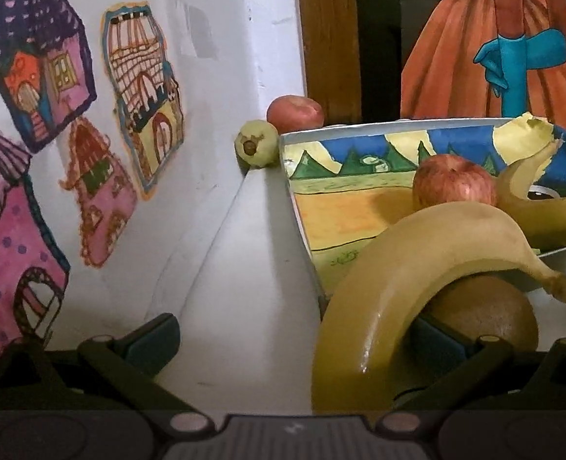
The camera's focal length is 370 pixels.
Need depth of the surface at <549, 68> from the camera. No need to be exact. From where the picture was taken, the surface at <549, 68> is about 58 centimetres away.
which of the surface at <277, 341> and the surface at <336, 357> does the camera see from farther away Seen from the camera, of the surface at <277, 341> and the surface at <336, 357> the further one is the surface at <277, 341>.
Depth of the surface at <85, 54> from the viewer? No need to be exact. From the viewpoint of this photo, the surface at <85, 54> is 12 centimetres away.
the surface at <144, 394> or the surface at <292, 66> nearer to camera Of the two, the surface at <144, 394> and the surface at <292, 66>, the one nearest the camera is the surface at <144, 394>.
